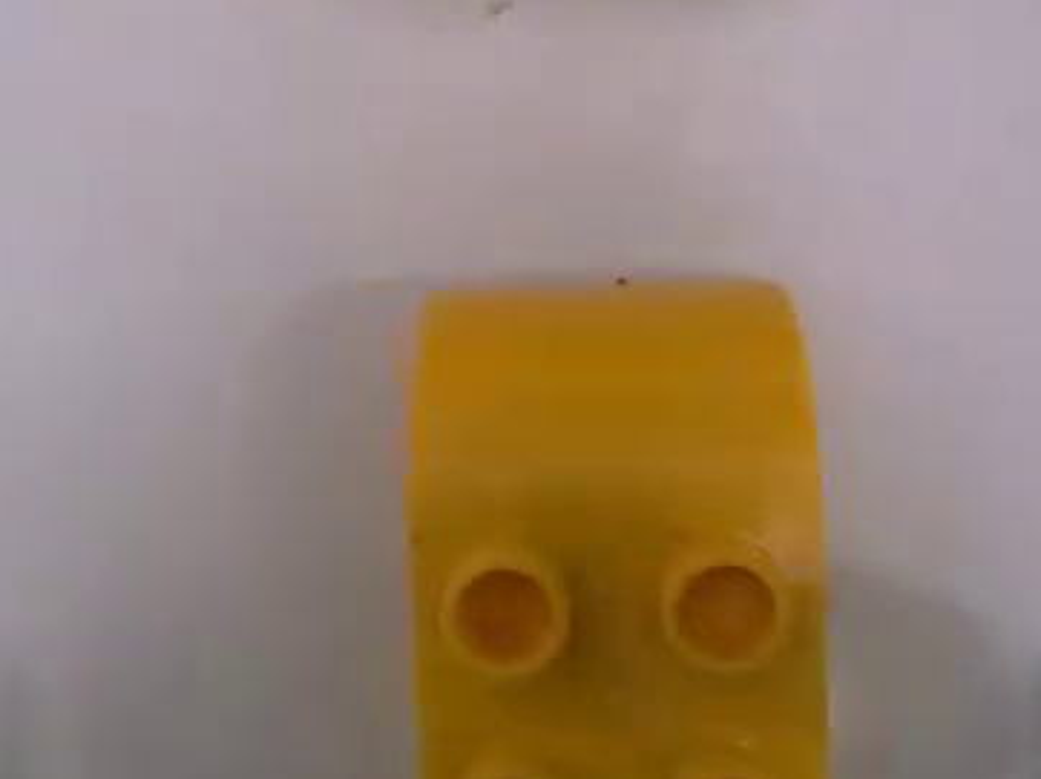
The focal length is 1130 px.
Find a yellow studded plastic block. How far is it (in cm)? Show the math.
Location: (613, 492)
Edge pixels: (416, 642), (822, 634)
Apparent span = √((822 − 416)² + (642 − 634)²) = 406 px
True span ≈ 3.0 cm
Depth = focal length × true span ÷ apparent span = 1130 × 3.0 ÷ 406 = 8.3 cm
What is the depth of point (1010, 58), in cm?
10.2
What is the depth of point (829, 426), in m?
0.104
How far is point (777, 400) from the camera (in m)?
0.086
